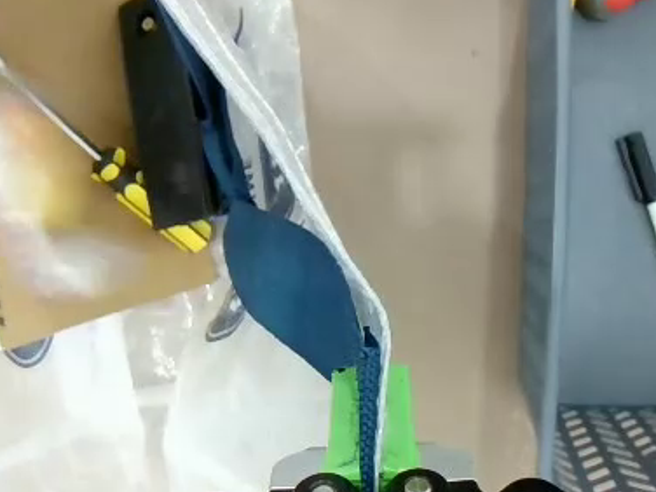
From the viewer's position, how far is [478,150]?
1.166 feet

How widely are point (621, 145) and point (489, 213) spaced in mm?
90

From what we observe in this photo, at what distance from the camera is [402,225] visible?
364 millimetres

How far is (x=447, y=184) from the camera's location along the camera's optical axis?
359 mm

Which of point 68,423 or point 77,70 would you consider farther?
point 68,423

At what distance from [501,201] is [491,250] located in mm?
29

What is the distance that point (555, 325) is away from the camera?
9.30 inches

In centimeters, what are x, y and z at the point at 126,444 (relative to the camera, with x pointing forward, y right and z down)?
(39.5, -13.7, 13.0)

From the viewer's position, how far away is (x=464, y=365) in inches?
14.23

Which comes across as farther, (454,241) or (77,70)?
(454,241)

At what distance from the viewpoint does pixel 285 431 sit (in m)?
0.377

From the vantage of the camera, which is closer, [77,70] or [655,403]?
[77,70]

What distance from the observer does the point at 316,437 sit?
37.4cm

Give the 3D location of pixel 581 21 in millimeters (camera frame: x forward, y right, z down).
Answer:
(343, 150, -137)

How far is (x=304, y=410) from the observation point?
37.4 cm

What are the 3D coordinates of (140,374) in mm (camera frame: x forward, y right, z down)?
(391, -122, 81)

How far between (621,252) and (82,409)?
1.184ft

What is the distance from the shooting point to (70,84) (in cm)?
27.1

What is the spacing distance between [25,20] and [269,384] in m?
0.247

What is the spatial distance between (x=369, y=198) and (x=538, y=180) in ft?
0.354

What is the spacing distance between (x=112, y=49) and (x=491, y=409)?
0.948ft
